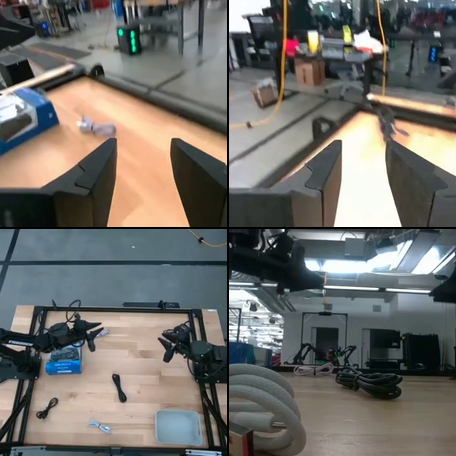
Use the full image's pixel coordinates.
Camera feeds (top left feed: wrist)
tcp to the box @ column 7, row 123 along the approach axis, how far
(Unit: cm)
30.5
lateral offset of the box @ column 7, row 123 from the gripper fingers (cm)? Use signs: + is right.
-26.4
